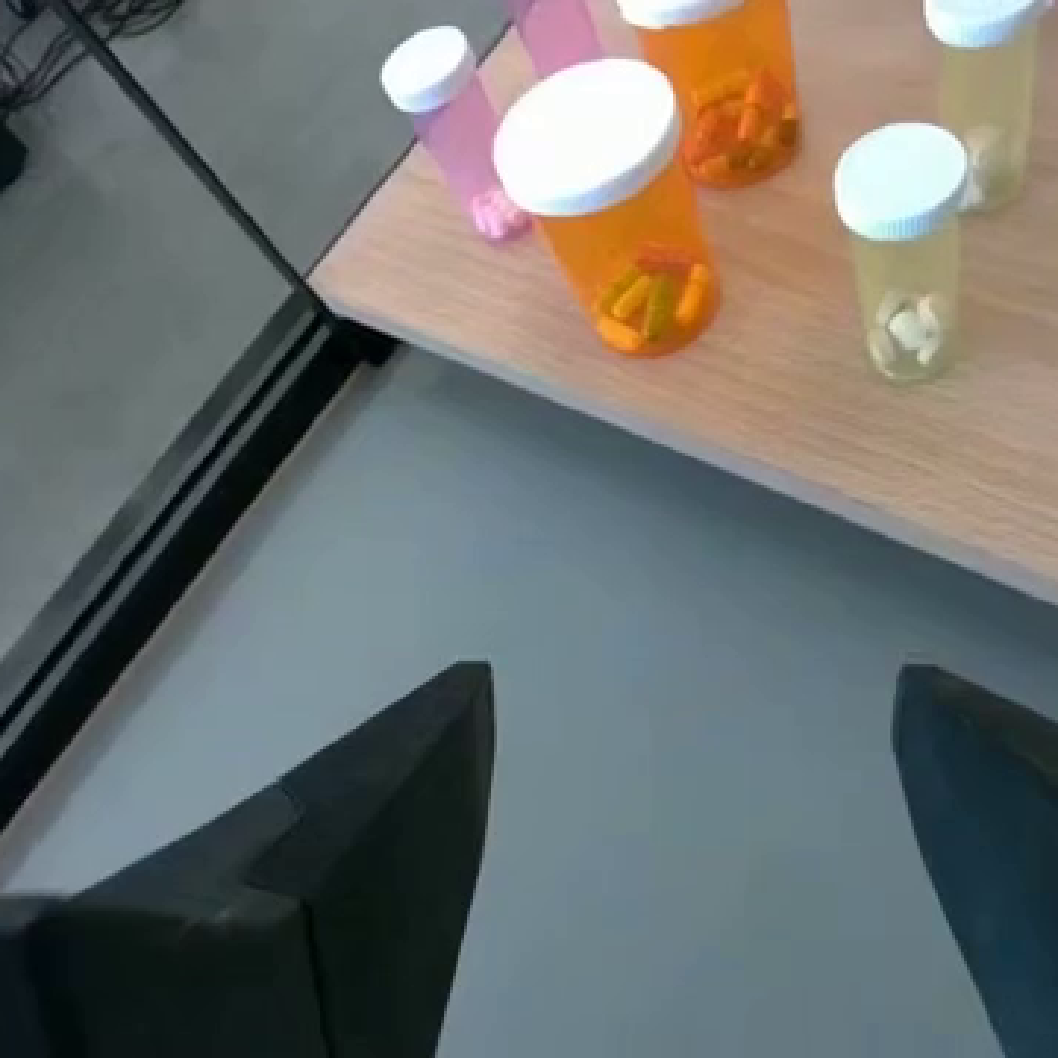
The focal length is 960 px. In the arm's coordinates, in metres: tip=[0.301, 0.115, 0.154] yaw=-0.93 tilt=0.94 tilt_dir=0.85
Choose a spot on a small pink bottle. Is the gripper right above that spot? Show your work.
Small pink bottle: at (430, 74)
Going straight down, the gripper lands at: (821, 929)
Error right in the image ≈ -0.070 m
Error up in the image ≈ 0.202 m
Image right, in the arm's axes = (cos(yaw), sin(yaw)) = (cos(-0.93), sin(-0.93)) = (0.598, -0.802)
Image up, in the arm's axes = (-sin(yaw), cos(yaw)) = (0.802, 0.598)
Move = error right × image right + error up × image up = -0.070 × (0.598, -0.802) + 0.202 × (0.802, 0.598) = (0.120, 0.177) m
New position = tip + move = (0.301, 0.115) + (0.120, 0.177) = (0.421, 0.292) m
Distance to move = √(0.120² + 0.177²) = 0.214 m
Lined up (within 0.02 m)? 0.214 ≥ 0.02, so no
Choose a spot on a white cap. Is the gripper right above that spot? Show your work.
White cap: at (586, 145)
Going straight down, the gripper lands at: (821, 929)
Error right in the image ≈ -0.024 m
Error up in the image ≈ 0.150 m
Image right, in the arm's axes = (cos(yaw), sin(yaw)) = (cos(-0.93), sin(-0.93)) = (0.598, -0.802)
Image up, in the arm's axes = (-sin(yaw), cos(yaw)) = (0.802, 0.598)
Move = error right × image right + error up × image up = -0.024 × (0.598, -0.802) + 0.150 × (0.802, 0.598) = (0.106, 0.109) m
New position = tip + move = (0.301, 0.115) + (0.106, 0.109) = (0.407, 0.224) m
Distance to move = √(0.106² + 0.109²) = 0.152 m
Lined up (within 0.02 m)? 0.152 ≥ 0.02, so no
